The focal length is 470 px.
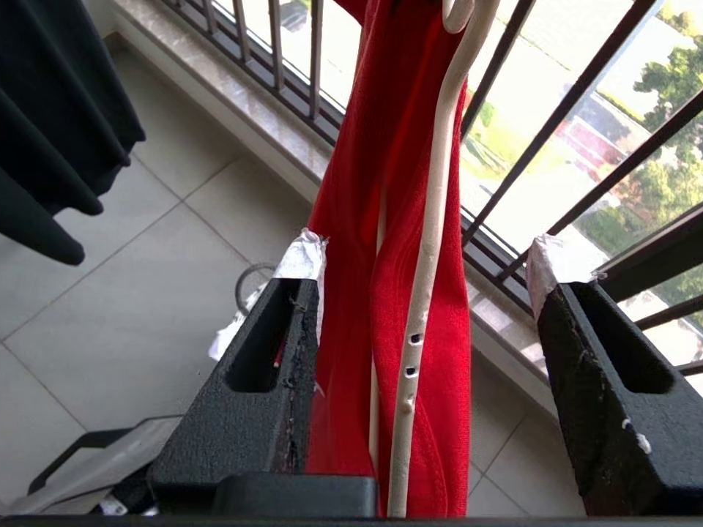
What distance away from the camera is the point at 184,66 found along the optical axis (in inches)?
53.90

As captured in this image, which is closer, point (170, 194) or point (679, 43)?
point (679, 43)

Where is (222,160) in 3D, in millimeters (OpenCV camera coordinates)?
(-408, -331, 1553)

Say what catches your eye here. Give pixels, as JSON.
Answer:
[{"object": "red cloth", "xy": [351, 219]}]

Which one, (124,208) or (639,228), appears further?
(124,208)

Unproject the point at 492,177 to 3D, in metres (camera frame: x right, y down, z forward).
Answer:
(0.300, -0.183, 0.982)

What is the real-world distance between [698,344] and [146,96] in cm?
169.8

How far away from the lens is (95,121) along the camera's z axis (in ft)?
2.64

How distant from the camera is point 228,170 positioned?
154.1 centimetres

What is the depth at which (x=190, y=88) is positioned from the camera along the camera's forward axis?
1482 millimetres

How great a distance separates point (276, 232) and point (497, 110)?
82.5 cm

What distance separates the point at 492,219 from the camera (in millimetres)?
1069

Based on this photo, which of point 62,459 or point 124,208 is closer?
point 62,459

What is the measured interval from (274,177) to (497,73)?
2.982 feet

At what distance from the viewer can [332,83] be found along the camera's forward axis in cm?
118.0

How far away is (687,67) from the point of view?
549 mm

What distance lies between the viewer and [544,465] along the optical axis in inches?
49.35

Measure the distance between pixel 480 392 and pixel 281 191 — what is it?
86.3cm
